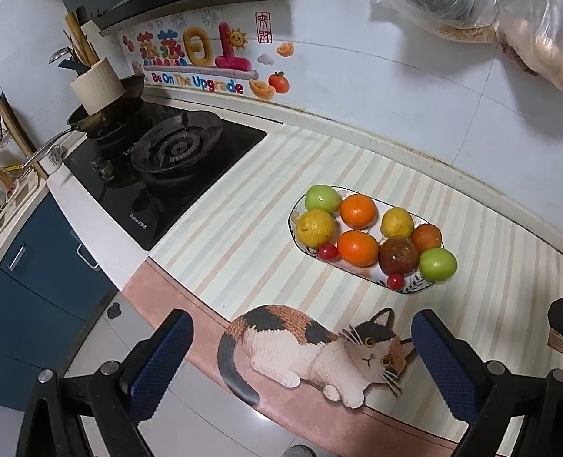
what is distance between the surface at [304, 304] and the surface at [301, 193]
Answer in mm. Somewhere around 224 millimeters.
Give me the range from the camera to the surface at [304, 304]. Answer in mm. Roughly 401 millimeters.
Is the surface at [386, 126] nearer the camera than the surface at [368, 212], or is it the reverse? Looks like the surface at [368, 212].
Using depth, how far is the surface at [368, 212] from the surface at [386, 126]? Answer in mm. Looks like 229 millimeters.
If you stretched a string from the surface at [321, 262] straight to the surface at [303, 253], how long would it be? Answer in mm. Best guess: 36 millimeters.
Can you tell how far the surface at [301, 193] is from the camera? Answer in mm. Approximately 526 millimeters.
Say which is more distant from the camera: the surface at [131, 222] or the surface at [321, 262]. Farther: the surface at [131, 222]
